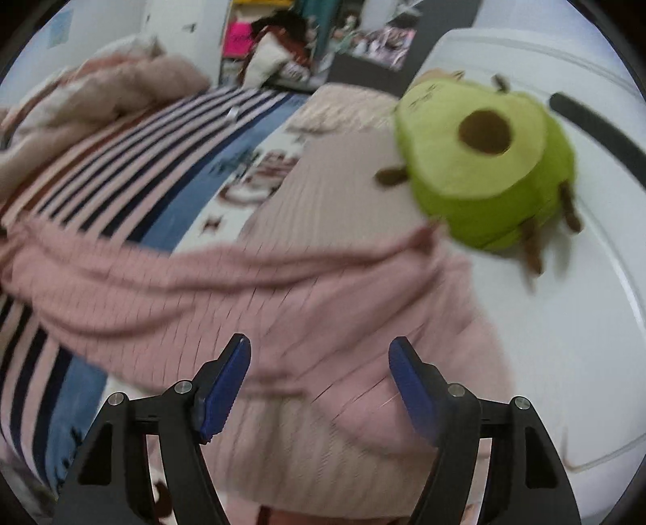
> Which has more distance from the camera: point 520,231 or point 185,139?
point 185,139
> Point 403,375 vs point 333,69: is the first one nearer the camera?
yes
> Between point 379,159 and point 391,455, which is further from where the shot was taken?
point 379,159
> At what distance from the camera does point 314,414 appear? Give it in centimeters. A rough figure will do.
14 cm
